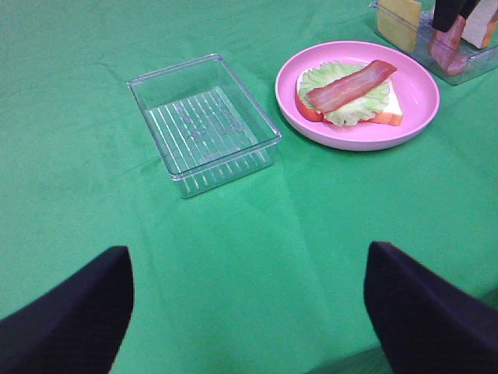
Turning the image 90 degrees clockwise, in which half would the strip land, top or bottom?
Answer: bottom
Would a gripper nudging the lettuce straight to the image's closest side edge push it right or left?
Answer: right
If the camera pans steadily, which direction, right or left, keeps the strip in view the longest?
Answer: right
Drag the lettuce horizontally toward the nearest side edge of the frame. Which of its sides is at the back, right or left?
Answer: left
